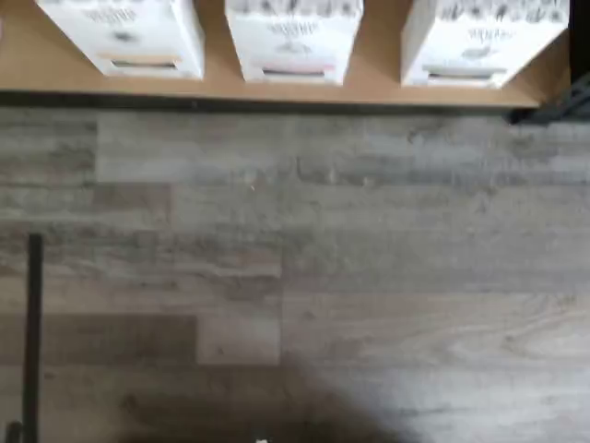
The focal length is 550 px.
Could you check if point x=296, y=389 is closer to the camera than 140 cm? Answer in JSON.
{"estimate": true}
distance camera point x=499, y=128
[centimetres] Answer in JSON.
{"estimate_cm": 75.5}
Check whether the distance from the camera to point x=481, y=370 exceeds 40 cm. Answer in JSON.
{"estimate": true}
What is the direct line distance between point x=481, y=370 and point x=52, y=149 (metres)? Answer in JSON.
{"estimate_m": 0.632}
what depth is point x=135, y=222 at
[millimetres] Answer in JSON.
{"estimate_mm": 733}
